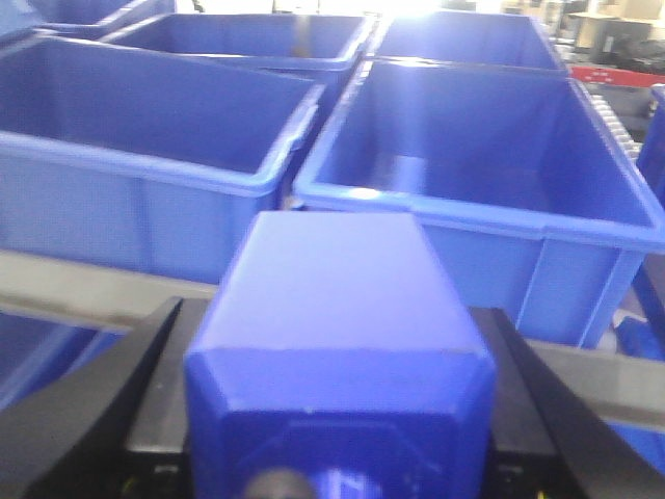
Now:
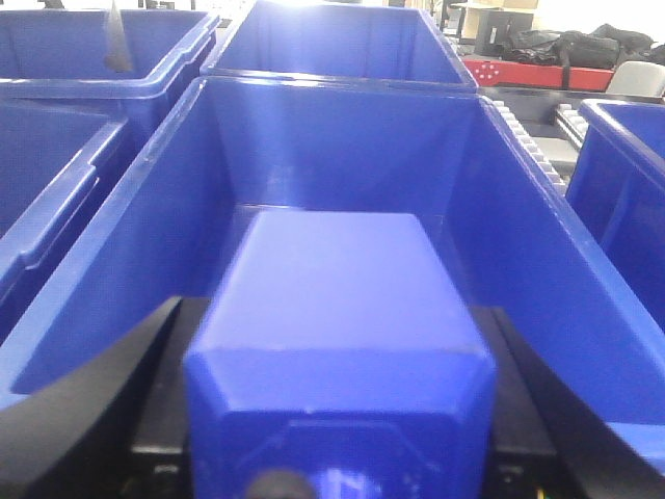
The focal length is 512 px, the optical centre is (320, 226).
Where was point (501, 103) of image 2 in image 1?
[599, 97]
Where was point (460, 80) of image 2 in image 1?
[556, 67]
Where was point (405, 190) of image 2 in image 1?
[507, 149]
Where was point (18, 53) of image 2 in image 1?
[229, 44]
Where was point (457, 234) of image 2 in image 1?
[544, 181]
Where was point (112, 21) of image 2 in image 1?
[300, 22]
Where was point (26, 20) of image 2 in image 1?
[237, 20]
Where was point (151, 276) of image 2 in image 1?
[342, 172]
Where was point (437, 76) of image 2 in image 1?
[538, 63]
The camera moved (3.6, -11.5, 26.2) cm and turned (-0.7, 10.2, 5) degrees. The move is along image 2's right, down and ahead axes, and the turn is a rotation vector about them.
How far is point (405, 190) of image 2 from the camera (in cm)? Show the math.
Match in image 1: (507, 149)
Lens distortion: small
Corrected for the turn = (507, 149) rotated by (0.7, -10.2, -5) degrees = (402, 135)
Parallax in y = 135 - 190 = -55 px
Pixels from centre = 135 - 226 = -91 px
Depth = (focal length · move down - pixels from centre · move ahead) / parallax = (512 · (-11.5) - (-91) · 26.2) / (-55) = (-5888 - (-2384.2)) / (-55) = -3503.8 / (-55) = 63.7 cm
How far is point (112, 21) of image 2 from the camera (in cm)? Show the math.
Match in image 1: (300, 22)
Lens distortion: small
Corrected for the turn = (300, 22) rotated by (0.7, -10.2, -5) degrees = (188, 16)
Parallax in x = 188 - 112 = 76 px
Pixels from centre = 188 - 320 = -132 px
Depth = (focal length · move right - pixels from centre · move ahead) / parallax = (512 · 3.6 - (-132) · 26.2) / 76 = (1843.2 - (-3458.4)) / 76 = 5301.6 / 76 = 69.8 cm
